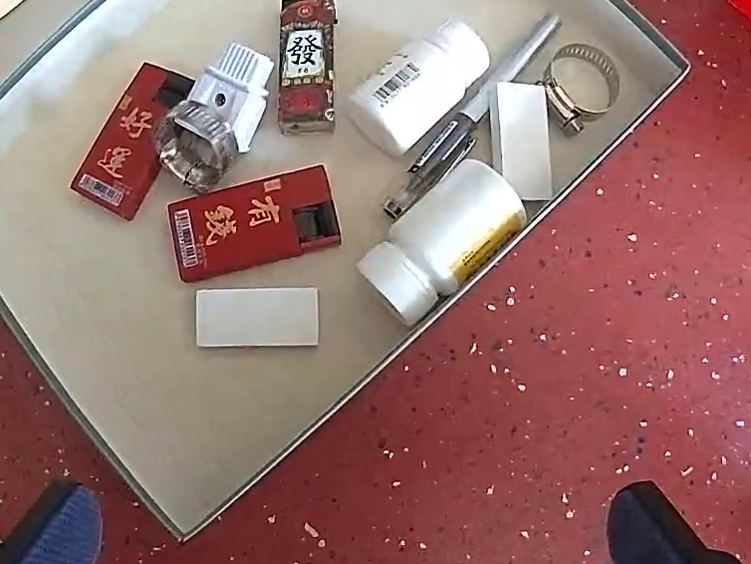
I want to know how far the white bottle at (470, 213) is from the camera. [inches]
8.8 in
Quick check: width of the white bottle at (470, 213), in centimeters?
3.4 cm
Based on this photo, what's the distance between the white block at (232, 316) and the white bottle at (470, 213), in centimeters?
10.6 cm
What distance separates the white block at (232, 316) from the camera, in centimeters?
25.3 cm
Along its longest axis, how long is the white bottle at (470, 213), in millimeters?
64 mm
